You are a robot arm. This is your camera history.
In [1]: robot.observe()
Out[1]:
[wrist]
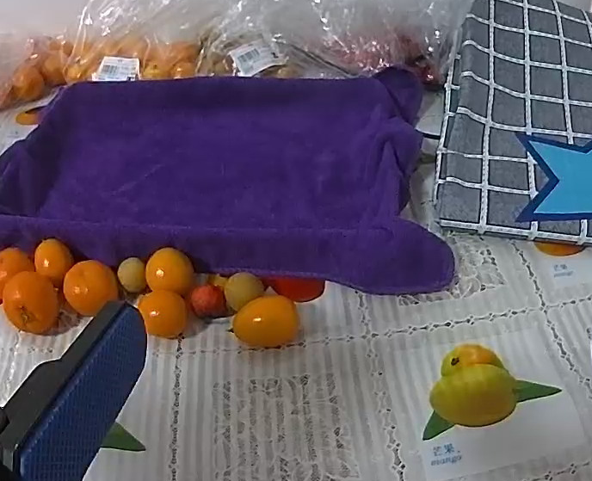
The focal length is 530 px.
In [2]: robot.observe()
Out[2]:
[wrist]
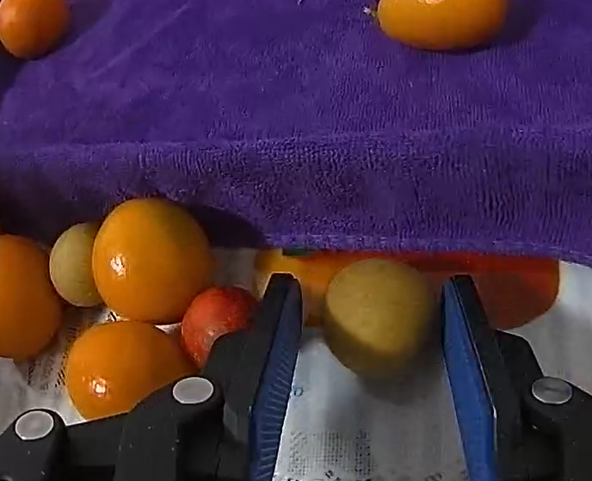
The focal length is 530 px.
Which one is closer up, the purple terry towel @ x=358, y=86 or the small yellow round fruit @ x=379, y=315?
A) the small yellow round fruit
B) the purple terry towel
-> A) the small yellow round fruit
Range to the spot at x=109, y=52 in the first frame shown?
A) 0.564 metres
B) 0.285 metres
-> A) 0.564 metres
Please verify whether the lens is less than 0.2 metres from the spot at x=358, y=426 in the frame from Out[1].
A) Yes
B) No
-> B) No
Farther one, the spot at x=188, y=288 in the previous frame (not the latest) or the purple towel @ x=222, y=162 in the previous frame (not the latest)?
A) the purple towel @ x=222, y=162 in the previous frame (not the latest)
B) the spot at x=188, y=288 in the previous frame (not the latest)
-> A) the purple towel @ x=222, y=162 in the previous frame (not the latest)
